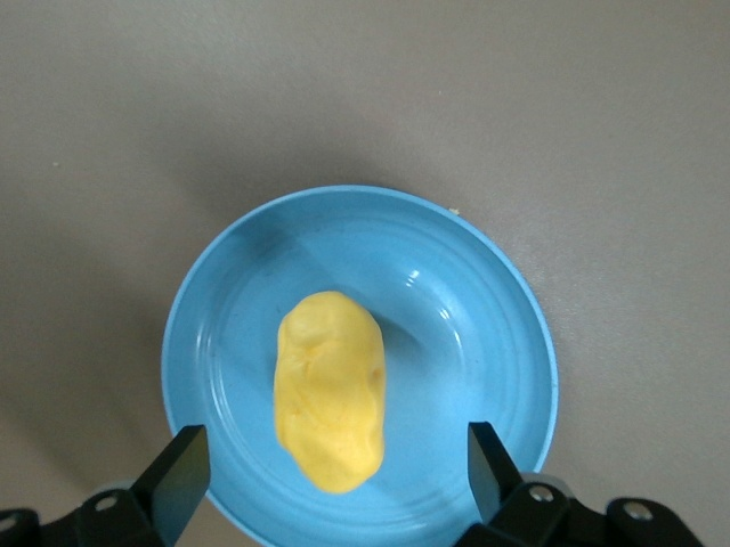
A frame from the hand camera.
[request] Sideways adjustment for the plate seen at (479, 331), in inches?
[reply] 2.6 in right, approximately.
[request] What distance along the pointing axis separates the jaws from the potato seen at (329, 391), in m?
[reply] Roughly 0.021 m.
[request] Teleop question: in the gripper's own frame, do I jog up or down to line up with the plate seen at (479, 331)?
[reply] It's up in the gripper's frame.
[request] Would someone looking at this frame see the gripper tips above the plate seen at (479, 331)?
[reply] No.
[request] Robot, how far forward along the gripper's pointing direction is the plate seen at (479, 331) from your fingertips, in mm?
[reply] Still 57 mm.
